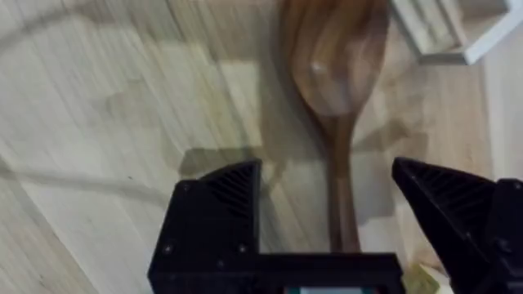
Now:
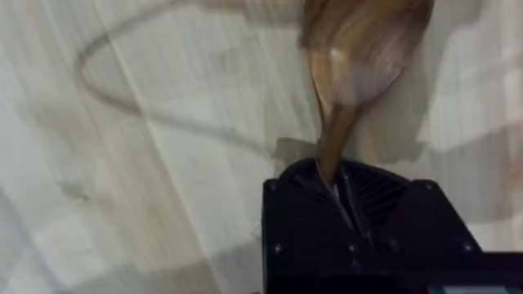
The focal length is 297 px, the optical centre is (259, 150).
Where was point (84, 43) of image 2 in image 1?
out of view
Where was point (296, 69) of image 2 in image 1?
[190, 109]
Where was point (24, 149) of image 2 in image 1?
out of view
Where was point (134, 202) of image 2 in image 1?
[15, 279]
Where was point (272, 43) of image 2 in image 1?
[161, 85]
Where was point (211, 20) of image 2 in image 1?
[88, 64]
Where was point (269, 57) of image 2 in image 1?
[160, 99]
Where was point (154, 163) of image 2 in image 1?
[38, 229]
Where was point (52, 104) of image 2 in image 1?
out of view
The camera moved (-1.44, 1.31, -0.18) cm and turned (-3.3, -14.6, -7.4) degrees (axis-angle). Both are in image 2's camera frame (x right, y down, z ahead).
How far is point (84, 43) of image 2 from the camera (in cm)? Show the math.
Same point in image 1: out of view, so can't triangulate
Estimated depth ≈ 19.4 cm
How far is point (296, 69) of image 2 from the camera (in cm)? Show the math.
Same point in image 1: (190, 109)
Lens distortion: small
Corrected for the turn = (190, 109) rotated by (3.3, 14.6, 7.4) degrees = (273, 89)
Shift in x = 273 − 296 = -23 px
Pixels from centre = 273 − 259 = 14 px
Depth = (focal length × move right − pixels from centre × move ahead) / shift = (297 × (-1.44) − 14 × (-0.18)) / (-23) = (-427.68 − (-2.52)) / (-23) = -425.16 / (-23) = 18.5 cm
